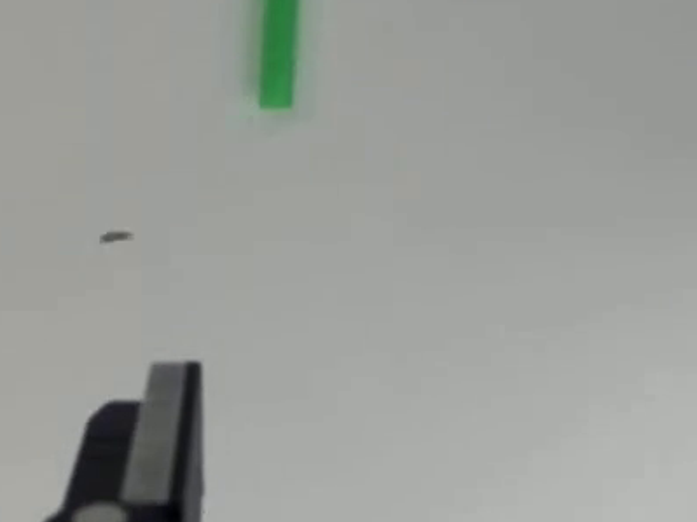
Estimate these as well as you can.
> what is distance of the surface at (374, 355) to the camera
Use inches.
roughly 11.5 inches
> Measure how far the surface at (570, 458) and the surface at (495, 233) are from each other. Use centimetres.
roughly 6.3 centimetres
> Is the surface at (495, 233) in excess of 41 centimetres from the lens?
no
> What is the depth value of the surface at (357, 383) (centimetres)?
roughly 29.4 centimetres
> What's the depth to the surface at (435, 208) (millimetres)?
roughly 282 millimetres
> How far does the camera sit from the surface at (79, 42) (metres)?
roughly 0.264 metres
